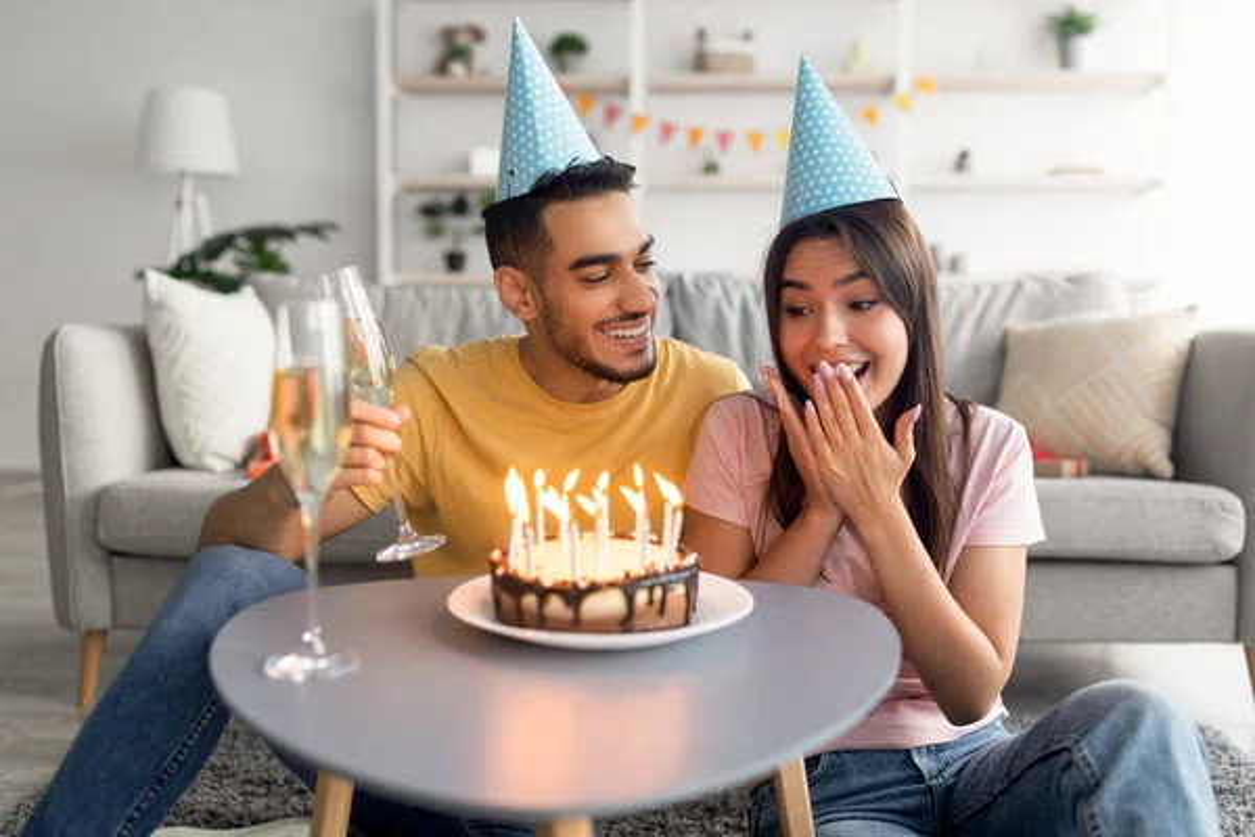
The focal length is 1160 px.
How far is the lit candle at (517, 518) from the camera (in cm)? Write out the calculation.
Edges: (514, 467), (519, 570)
True size ≈ 8.8 cm
Size in pixels = √((519 − 514)² + (570 − 467)²) = 103 px
Distance from the camera = focal length × true size ÷ size in pixels = 1160 × 8.8 ÷ 103 = 99.1 cm
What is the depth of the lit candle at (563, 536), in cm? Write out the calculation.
Edges: (550, 485), (572, 574)
True size ≈ 7.9 cm
Size in pixels = √((572 − 550)² + (574 − 485)²) = 92 px
Distance from the camera = focal length × true size ÷ size in pixels = 1160 × 7.9 ÷ 92 = 99.6 cm
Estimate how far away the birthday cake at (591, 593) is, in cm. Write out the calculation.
Edges: (490, 585), (699, 585)
True size ≈ 16.3 cm
Size in pixels = 699 − 490 = 209 px
Distance from the camera = focal length × true size ÷ size in pixels = 1160 × 16.3 ÷ 209 = 90.5 cm
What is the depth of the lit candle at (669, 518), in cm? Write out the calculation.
Edges: (659, 473), (669, 563)
True size ≈ 7.9 cm
Size in pixels = √((669 − 659)² + (563 − 473)²) = 91 px
Distance from the camera = focal length × true size ÷ size in pixels = 1160 × 7.9 ÷ 91 = 100.7 cm
